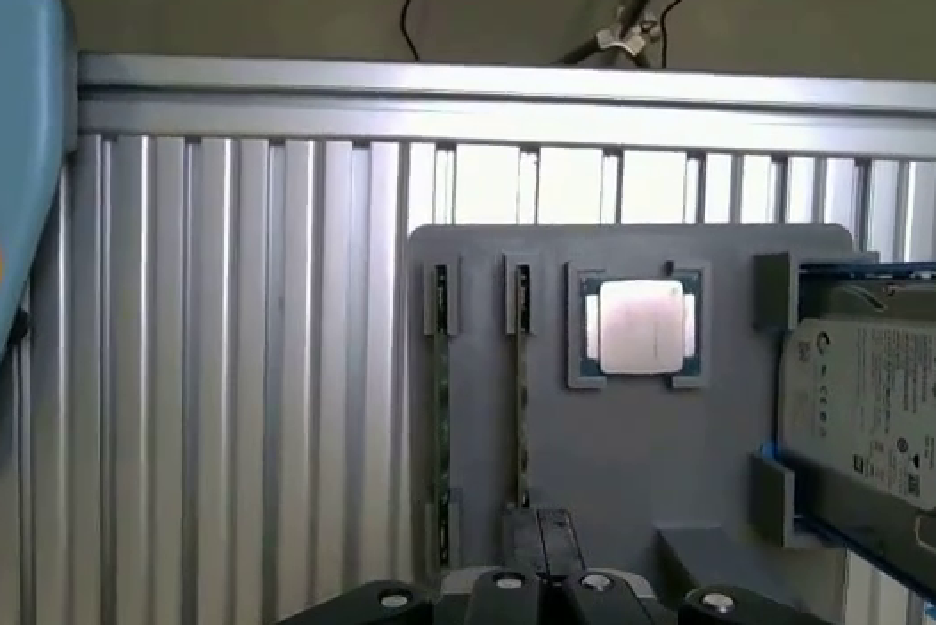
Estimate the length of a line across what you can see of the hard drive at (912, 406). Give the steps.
Actual span ≈ 10.6 cm
Edges: (912, 267), (912, 588)
Span in the image = 588 - 267 = 321 px
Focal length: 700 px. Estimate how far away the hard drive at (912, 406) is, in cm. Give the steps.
Depth = focal length × actual span / span in the image = 700 × 10.6 / 321 = 23.1 cm
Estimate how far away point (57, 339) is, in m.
0.34
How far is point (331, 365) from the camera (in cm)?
33.6
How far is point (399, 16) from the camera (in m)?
1.14
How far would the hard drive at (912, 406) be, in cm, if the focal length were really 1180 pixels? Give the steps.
Depth = focal length × actual span / span in the image = 1180 × 10.6 / 321 = 39.0 cm
